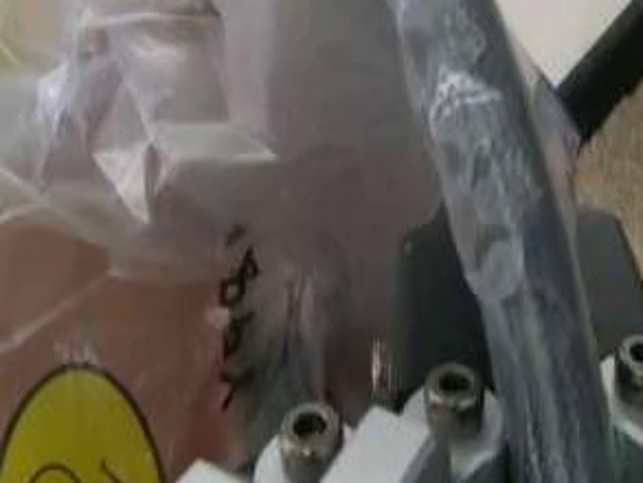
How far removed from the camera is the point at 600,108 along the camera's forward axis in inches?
19.59

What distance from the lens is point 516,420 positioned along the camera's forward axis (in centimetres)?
8.5

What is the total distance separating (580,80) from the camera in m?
0.48

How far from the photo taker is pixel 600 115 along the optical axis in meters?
0.50

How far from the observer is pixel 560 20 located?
45.6 centimetres

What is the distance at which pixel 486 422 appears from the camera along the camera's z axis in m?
0.09

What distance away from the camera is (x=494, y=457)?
0.09 meters

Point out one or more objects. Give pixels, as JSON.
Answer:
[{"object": "bag", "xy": [159, 167]}]
